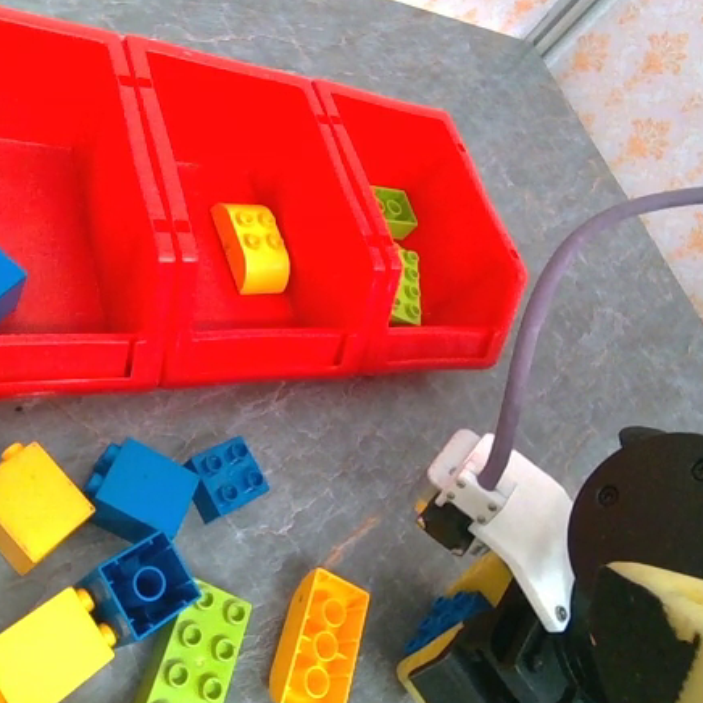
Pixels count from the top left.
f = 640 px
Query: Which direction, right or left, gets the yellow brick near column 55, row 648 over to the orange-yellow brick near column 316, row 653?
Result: right
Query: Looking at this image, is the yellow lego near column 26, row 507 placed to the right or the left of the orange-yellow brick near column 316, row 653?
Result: left
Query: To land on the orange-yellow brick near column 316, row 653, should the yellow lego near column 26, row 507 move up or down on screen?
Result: down
